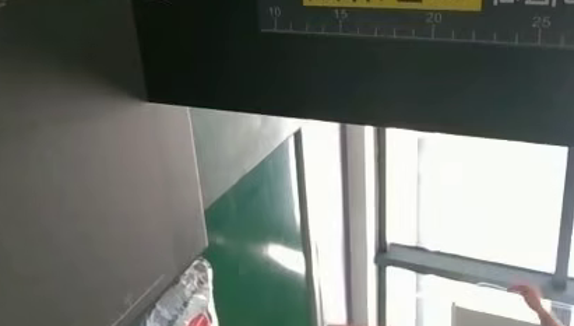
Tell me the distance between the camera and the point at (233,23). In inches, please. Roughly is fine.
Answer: Around 13 in.
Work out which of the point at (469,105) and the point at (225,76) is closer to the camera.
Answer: The nearer one is the point at (469,105).
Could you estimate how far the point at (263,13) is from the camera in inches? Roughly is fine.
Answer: That's 13 in.
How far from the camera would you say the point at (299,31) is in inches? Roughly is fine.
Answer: About 13 in.
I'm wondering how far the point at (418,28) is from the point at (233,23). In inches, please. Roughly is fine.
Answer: Straight line: 4 in.
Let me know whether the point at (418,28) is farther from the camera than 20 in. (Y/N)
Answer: N
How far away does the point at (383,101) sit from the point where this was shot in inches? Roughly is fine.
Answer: Roughly 12 in from the viewpoint.
